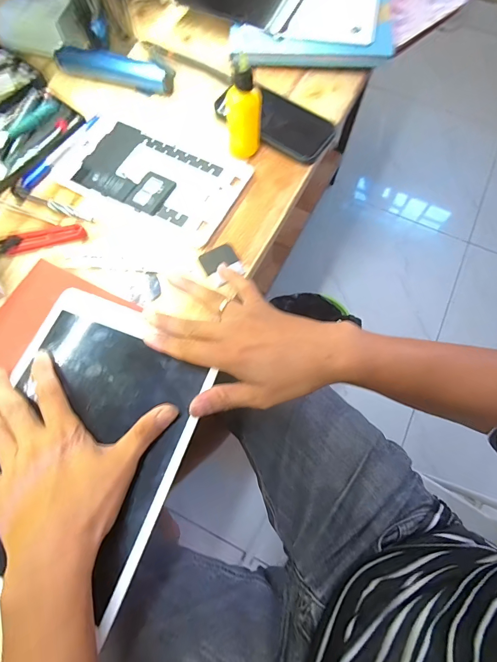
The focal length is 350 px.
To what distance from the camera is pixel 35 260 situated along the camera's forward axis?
0.36 meters

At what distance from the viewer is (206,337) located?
297 mm

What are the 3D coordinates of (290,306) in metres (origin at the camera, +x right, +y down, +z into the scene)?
(0.108, -0.062, 0.881)

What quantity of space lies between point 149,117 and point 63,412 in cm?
36.2

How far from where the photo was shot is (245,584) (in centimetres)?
41.5

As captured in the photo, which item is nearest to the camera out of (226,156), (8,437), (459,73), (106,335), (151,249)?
(8,437)

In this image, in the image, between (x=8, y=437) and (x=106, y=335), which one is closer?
(x=8, y=437)

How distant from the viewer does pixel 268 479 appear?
0.49 m

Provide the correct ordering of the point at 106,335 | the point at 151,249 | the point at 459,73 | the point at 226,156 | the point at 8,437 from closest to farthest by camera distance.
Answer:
1. the point at 8,437
2. the point at 106,335
3. the point at 151,249
4. the point at 226,156
5. the point at 459,73

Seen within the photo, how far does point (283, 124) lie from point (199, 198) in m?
0.14

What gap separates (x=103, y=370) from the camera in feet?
1.02

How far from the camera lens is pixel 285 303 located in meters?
0.89

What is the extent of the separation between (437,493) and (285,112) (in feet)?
1.94

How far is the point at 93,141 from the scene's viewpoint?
41.0cm

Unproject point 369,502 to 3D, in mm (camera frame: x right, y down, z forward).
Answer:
(146, 207, 417)

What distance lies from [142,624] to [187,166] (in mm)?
483

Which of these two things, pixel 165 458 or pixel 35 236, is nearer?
pixel 165 458

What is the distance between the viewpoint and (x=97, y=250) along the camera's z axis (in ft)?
1.19

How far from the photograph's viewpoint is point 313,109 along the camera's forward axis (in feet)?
1.43

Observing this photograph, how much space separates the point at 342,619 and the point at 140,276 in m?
0.38

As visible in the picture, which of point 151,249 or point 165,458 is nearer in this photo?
point 165,458

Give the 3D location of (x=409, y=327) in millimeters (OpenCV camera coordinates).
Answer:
(530, -11, 1133)

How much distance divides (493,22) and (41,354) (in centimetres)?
187.5
